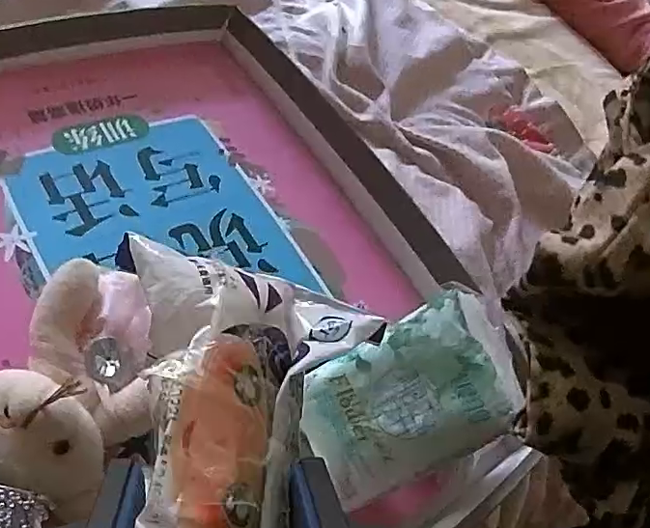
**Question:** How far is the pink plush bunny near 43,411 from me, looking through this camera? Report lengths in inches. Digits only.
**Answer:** 6.0

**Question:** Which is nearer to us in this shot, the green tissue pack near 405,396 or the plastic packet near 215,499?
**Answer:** plastic packet

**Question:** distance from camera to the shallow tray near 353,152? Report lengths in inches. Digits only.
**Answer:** 12.1

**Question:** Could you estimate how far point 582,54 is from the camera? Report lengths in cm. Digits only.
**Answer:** 64.8

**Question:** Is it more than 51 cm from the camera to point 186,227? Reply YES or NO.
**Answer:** NO

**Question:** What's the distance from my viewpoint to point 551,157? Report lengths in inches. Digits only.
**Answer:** 16.8

